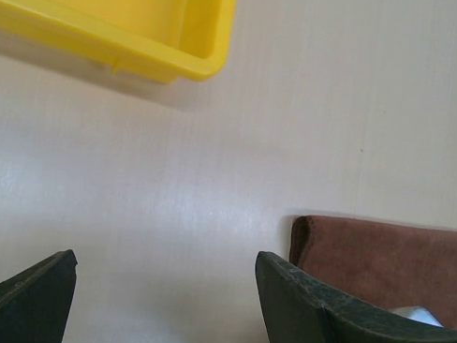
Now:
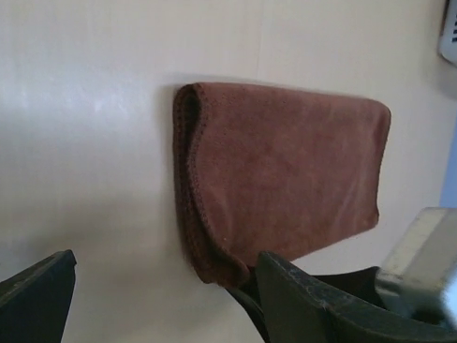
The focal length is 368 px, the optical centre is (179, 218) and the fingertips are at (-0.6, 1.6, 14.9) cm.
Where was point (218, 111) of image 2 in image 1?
[323, 234]
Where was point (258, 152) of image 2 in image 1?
[358, 268]
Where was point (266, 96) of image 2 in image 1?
[364, 227]
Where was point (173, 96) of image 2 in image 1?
[292, 224]
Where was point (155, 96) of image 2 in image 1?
[278, 224]
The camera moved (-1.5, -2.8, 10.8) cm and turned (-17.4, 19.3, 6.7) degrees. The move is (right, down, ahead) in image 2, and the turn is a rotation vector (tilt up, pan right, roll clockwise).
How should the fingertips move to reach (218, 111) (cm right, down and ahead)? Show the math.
Same point in image 1: (323, 234)
Lens distortion: small
Corrected for the turn = (323, 234) rotated by (17.4, -19.3, -6.7) degrees = (189, 113)
Disparity in x = 189 - 218 = -29 px
Pixels from centre = 189 - 179 = 10 px
Depth = (focal length * move right - pixels from centre * move ahead) / disparity = (368 * (-1.5) - 10 * 10.8) / (-29) = (-552 - 108) / (-29) = -660 / (-29) = 22.8 cm
Right of the camera = (x - centre x) * depth / focal length = (218 - 179) * 22.8 / 368 = 2.4 cm
Down from the camera = (y - centre y) * depth / focal length = (111 - 218) * 22.8 / 368 = -6.6 cm
Offset = (right, down, depth) - fingertips = (2.4, -6.6, 22.8) - (-0.6, 1.6, 14.9) = (3.0, -8.2, 7.9) cm
Between the fingers? no
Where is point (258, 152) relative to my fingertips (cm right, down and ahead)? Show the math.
Same point in image 1: (358, 268)
Lens distortion: small
Corrected for the turn = (358, 268) rotated by (17.4, -19.3, -6.7) degrees = (220, 142)
Disparity in x = 220 - 258 = -38 px
Pixels from centre = 220 - 179 = 41 px
Depth = (focal length * move right - pixels from centre * move ahead) / disparity = (368 * (-1.5) - 41 * 10.8) / (-38) = (-552 - 442.8) / (-38) = -994.8 / (-38) = 26.2 cm
Right of the camera = (x - centre x) * depth / focal length = (258 - 179) * 26.2 / 368 = 5.6 cm
Down from the camera = (y - centre y) * depth / focal length = (152 - 218) * 26.2 / 368 = -4.7 cm
Offset = (right, down, depth) - fingertips = (5.6, -4.7, 26.2) - (-0.6, 1.6, 14.9) = (6.2, -6.3, 11.3) cm
Between the fingers? no
